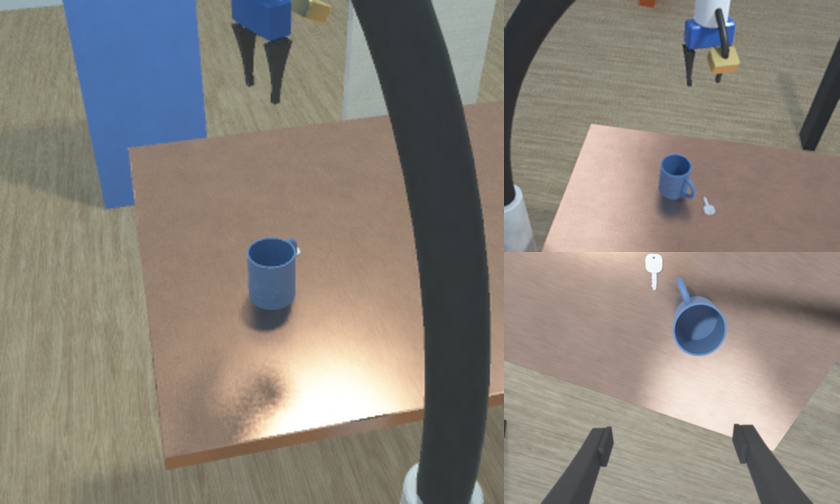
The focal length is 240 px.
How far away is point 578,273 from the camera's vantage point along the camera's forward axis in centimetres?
39.2

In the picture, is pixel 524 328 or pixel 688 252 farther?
pixel 524 328

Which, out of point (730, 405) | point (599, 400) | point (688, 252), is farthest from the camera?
point (599, 400)

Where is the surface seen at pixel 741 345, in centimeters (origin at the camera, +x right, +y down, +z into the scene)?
(12.3, -5.9, 43.0)

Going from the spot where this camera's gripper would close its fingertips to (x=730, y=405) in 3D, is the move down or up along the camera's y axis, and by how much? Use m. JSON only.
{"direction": "down", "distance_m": 0.031}

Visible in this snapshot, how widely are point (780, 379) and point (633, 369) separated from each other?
0.908 ft

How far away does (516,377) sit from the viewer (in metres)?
1.48

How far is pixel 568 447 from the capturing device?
5.537 ft

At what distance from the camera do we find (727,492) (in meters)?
1.81

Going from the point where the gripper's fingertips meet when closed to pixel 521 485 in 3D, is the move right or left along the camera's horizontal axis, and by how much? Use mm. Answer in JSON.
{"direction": "left", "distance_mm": 1156}

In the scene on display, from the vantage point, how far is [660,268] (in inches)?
15.00

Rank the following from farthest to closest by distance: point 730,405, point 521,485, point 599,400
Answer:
point 521,485, point 599,400, point 730,405

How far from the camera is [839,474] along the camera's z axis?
170.3cm

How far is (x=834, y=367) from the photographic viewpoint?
1386mm

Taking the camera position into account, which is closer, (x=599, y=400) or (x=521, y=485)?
(x=599, y=400)

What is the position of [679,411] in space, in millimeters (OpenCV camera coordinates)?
(17, 68, 490)

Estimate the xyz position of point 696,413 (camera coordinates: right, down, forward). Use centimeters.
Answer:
(5.1, 7.2, 49.1)

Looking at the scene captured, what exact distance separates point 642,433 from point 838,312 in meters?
1.39

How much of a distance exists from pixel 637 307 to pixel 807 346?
0.31 m

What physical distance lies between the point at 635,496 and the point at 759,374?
5.685 ft

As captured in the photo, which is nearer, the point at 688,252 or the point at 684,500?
the point at 688,252

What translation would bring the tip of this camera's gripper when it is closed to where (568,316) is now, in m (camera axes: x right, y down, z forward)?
(-0.181, -0.132, 0.313)

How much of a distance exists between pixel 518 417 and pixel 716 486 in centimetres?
146.8

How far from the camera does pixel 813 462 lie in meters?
1.67

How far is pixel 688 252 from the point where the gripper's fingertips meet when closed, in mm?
347

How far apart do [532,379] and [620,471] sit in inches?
34.63

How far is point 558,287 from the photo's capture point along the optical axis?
40.1cm
